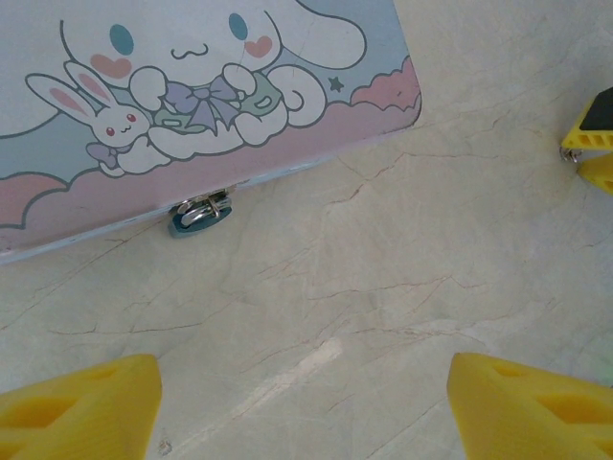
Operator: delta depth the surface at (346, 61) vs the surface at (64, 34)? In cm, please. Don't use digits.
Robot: Four centimetres.
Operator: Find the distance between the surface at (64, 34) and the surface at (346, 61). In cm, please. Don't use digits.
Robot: Nine centimetres.
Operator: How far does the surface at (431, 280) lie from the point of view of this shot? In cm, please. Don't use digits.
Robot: Twenty-four centimetres.
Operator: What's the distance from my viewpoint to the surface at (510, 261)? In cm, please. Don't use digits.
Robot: Twenty-eight centimetres.
